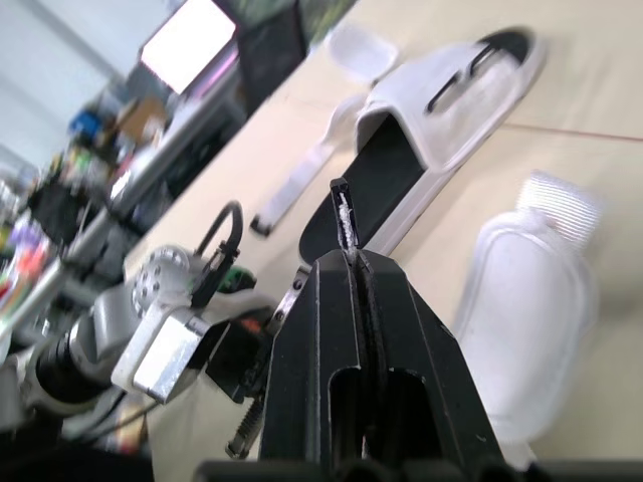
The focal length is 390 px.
the camera and pixel (149, 344) less than 30 cm apart? (yes/no)
Answer:
yes
Find the distance between pixel (149, 344) and pixel (235, 234). Report lengths in centimetres. Number only.
Answer:
8.4
Work out how far pixel (52, 418) is from the camera's viewpoint. Report lengths in centimetres. Number only.
Answer:
29.8
Tell me the distance between pixel (351, 56) and pixel (410, 92). Report lengths in centimetres. Number only.
Answer:
12.8
Using depth, how far is pixel (432, 128) from pixel (52, 418) (centimetres)? Number only.
Answer:
35.3
Estimate how far from the lens pixel (237, 148) is. Report lengths in centimetres. Number only.
Answer:
63.4
